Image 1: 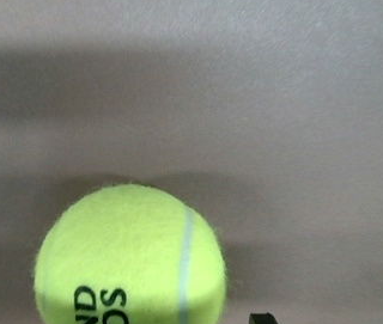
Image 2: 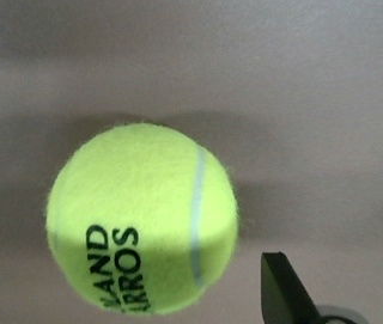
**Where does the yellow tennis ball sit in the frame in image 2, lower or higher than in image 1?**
Higher

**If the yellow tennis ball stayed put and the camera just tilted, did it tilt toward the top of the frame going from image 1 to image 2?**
No

